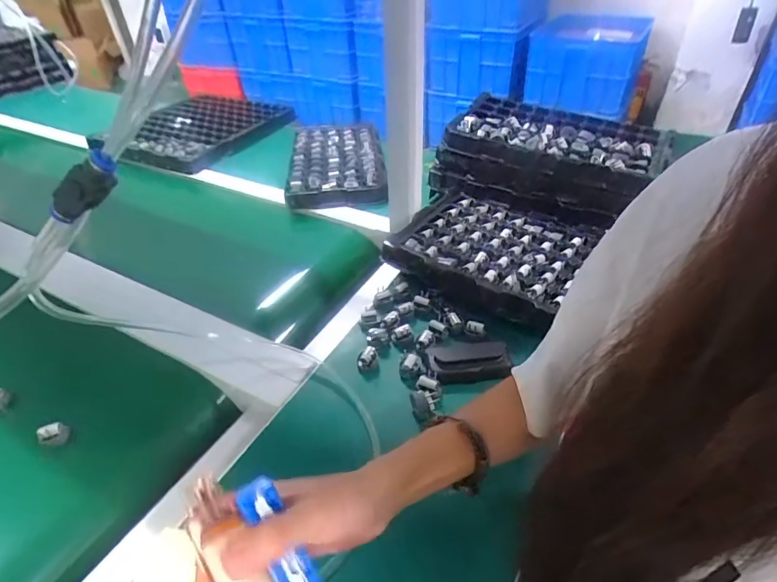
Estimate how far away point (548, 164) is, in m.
0.788
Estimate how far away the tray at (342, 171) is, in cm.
104.2
